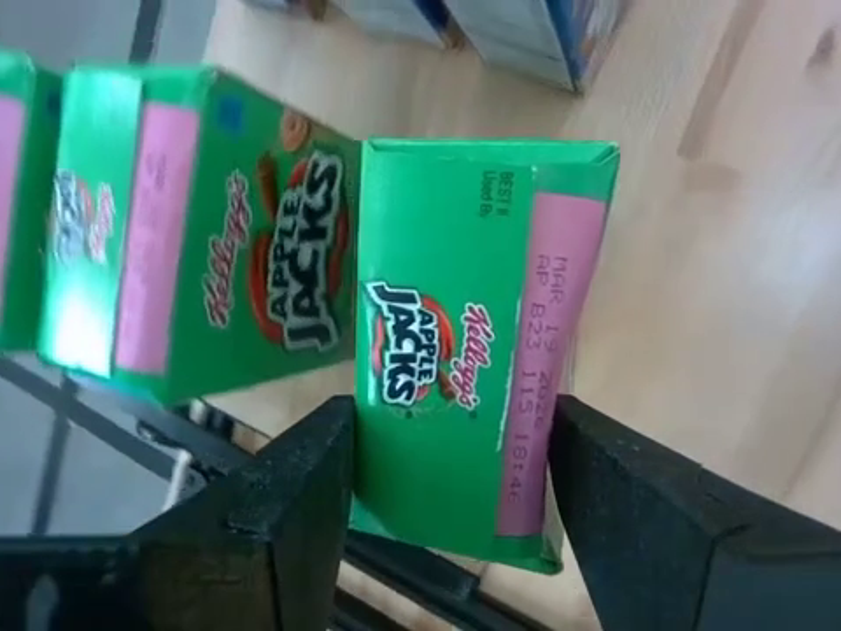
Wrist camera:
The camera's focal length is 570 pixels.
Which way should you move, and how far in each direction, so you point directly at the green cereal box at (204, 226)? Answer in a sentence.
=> In the plane perpendicular to the gripper's axis, the tool must move to align with the green cereal box at (204, 226) by 52 millimetres to the left and 33 millimetres up.
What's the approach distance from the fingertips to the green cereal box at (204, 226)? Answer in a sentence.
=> The fingertips would draw level with the green cereal box at (204, 226) after a forward move of 24 millimetres.
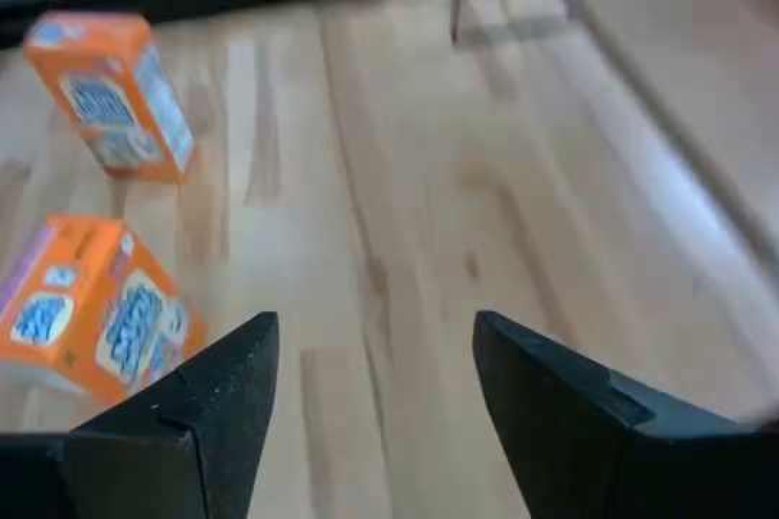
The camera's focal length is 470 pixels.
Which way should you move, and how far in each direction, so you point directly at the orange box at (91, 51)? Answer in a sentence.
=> In the plane perpendicular to the gripper's axis, the tool must move to align with the orange box at (91, 51) by 175 millimetres to the left and 76 millimetres up.
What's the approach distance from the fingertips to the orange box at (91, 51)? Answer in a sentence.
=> The fingertips would draw level with the orange box at (91, 51) after a forward move of 232 millimetres.
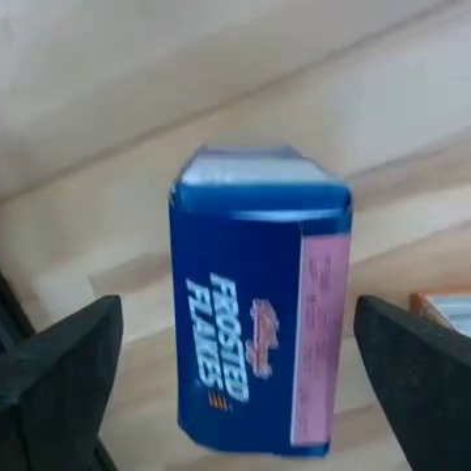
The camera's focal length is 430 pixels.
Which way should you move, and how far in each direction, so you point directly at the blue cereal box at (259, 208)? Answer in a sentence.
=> In the plane perpendicular to the gripper's axis, the tool must move to align with the blue cereal box by 2 millimetres to the right and 31 millimetres up.
